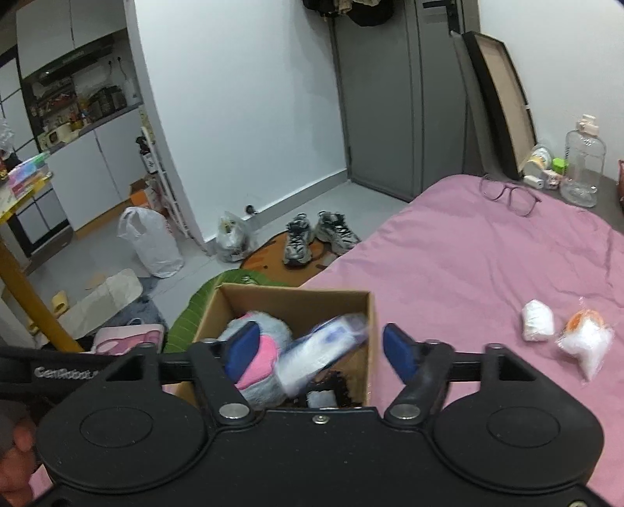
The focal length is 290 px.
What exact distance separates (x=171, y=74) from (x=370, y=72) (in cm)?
89.7

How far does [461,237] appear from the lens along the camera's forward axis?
0.427 m

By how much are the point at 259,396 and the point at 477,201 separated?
1.633ft

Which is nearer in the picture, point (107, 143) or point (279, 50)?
point (279, 50)

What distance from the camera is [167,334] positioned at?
3.130ft

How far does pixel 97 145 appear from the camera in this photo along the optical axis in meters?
1.572

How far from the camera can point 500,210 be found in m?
0.467

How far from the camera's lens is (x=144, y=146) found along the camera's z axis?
1.186m

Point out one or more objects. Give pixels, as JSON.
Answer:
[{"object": "orange toy", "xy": [585, 339]}, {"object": "blue tissue pack", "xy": [323, 353]}, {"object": "box", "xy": [366, 323]}]

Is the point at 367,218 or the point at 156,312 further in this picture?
the point at 367,218

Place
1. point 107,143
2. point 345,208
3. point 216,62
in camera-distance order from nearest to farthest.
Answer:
point 216,62, point 345,208, point 107,143

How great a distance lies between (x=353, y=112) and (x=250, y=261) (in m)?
0.938

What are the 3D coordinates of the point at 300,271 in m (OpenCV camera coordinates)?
(-0.079, 0.054, 1.135)

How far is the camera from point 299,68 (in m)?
1.193

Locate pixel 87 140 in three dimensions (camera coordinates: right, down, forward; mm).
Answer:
(-1709, -859, 1498)

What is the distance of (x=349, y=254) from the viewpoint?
0.447m

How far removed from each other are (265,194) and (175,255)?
52.4cm

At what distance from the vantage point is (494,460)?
0.037 meters
